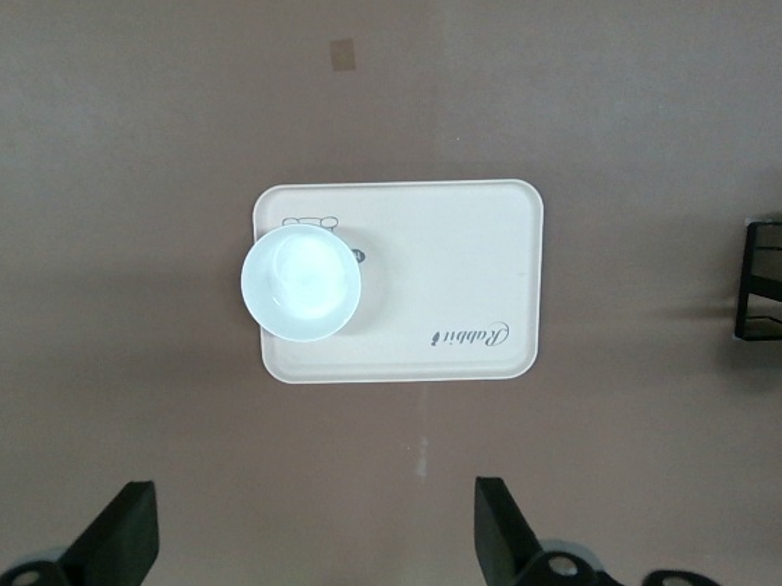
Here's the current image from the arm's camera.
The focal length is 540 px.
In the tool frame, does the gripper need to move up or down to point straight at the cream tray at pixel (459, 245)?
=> Up.
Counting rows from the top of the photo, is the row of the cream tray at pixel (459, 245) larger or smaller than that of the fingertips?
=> Smaller.
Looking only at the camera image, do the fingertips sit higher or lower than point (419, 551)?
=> Higher.
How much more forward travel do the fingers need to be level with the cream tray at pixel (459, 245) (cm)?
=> Approximately 42.4 centimetres.
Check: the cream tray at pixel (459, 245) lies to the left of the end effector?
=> nope
